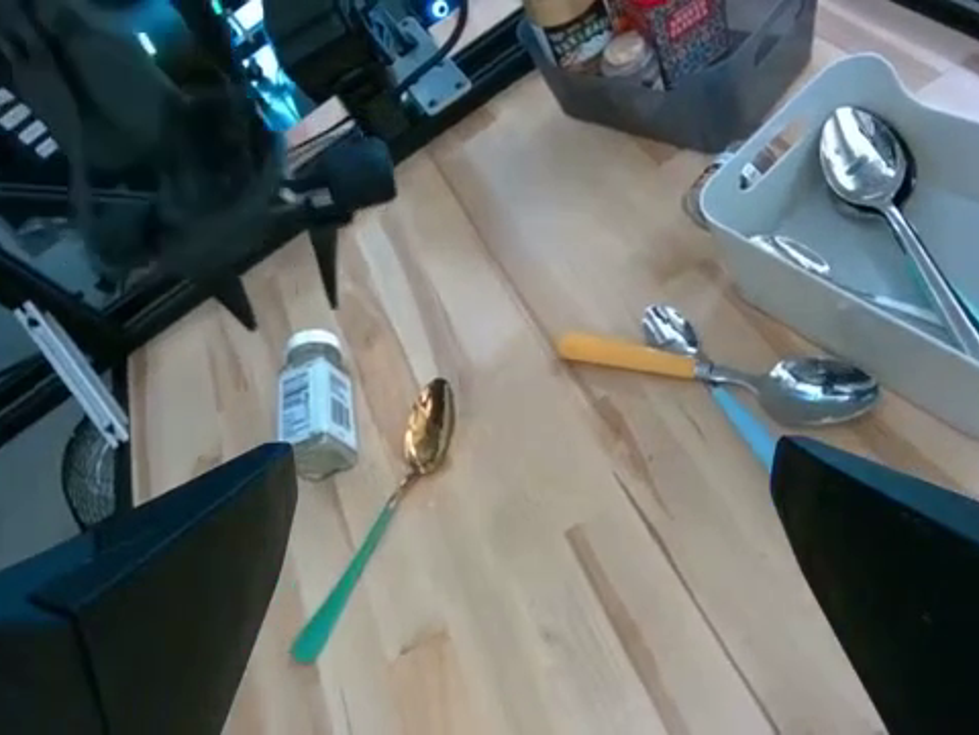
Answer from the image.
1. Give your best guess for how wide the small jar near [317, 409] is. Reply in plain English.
From the image, the width of the small jar near [317, 409] is estimated at 54 millimeters.
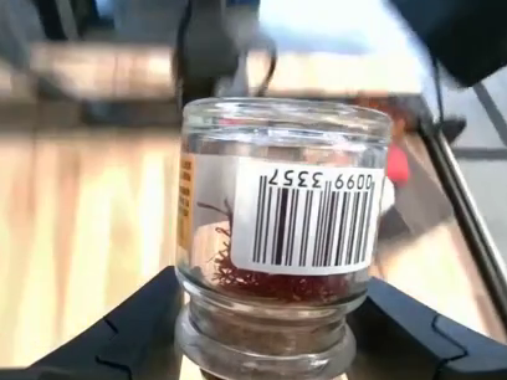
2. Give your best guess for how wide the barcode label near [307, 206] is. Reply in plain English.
From the image, the width of the barcode label near [307, 206] is estimated at 19 millimeters.
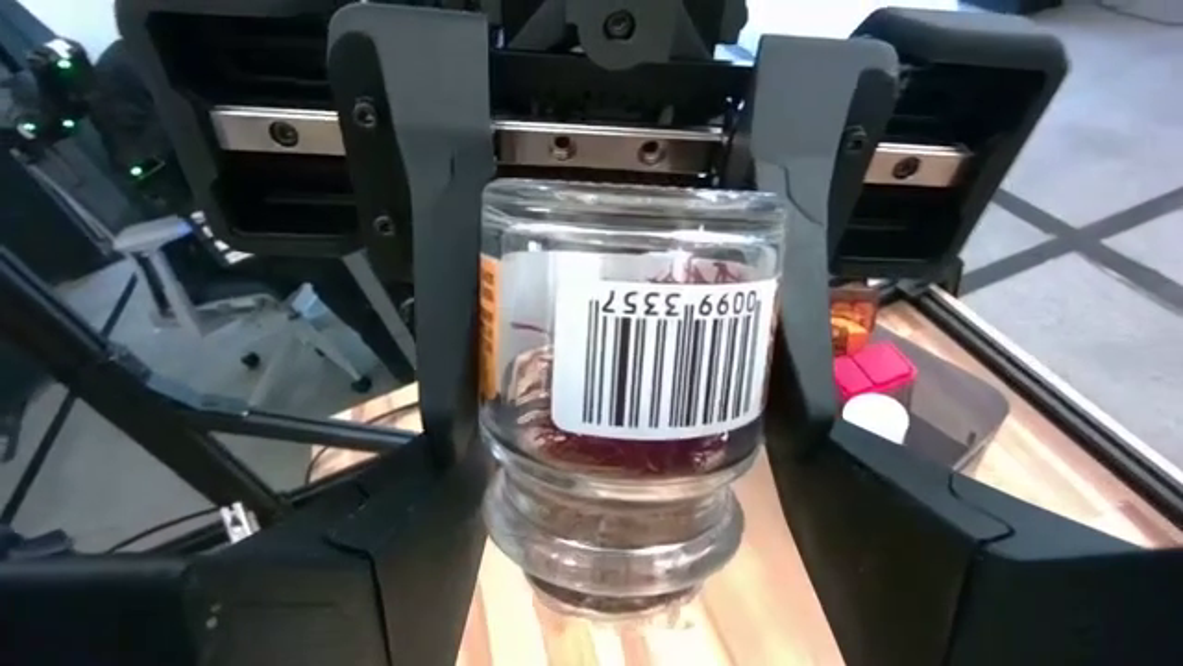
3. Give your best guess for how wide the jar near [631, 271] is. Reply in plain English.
From the image, the width of the jar near [631, 271] is estimated at 38 millimeters.
